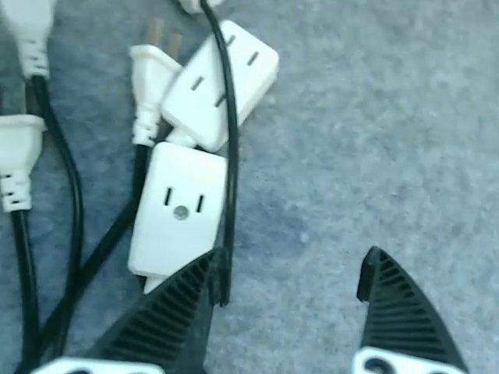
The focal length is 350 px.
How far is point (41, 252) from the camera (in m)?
0.141
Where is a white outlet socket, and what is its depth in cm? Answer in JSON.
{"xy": [179, 213], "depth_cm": 12.8}
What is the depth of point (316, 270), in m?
0.150
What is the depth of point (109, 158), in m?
0.149
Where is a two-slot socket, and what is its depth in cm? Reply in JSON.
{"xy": [253, 58], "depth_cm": 14.0}
